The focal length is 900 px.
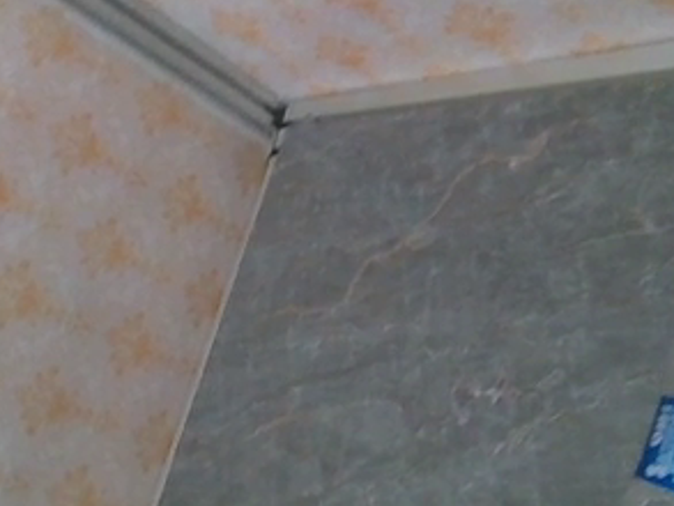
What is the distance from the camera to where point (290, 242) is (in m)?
0.765

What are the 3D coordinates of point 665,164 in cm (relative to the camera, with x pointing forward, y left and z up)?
(55.2, -19.6, 5.3)

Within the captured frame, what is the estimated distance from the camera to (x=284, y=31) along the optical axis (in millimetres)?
756

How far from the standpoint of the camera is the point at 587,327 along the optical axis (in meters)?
0.544

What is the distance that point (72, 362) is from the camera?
0.769 m

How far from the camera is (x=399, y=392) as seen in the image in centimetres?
61.9

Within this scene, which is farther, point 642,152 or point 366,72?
point 366,72

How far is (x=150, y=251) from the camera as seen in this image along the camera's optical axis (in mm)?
821

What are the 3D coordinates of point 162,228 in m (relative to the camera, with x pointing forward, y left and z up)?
(0.831, 0.164, 0.023)

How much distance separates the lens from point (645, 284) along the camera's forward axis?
53.0cm

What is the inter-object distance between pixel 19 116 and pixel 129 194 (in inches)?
4.90

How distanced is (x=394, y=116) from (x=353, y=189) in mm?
69

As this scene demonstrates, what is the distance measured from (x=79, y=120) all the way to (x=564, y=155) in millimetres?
412

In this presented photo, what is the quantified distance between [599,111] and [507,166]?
0.072m

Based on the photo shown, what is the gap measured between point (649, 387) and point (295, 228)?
0.347m

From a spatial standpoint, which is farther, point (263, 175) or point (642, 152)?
point (263, 175)

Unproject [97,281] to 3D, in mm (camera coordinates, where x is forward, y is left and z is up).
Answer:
(785, 213, -25)

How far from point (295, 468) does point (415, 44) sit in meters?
0.338

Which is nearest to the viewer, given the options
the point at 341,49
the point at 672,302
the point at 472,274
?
the point at 672,302

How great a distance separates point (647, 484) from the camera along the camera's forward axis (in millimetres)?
429

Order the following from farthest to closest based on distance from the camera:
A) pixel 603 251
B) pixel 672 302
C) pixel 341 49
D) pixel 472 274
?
1. pixel 341 49
2. pixel 472 274
3. pixel 603 251
4. pixel 672 302

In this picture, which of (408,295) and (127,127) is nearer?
(408,295)

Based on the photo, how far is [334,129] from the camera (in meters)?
0.786
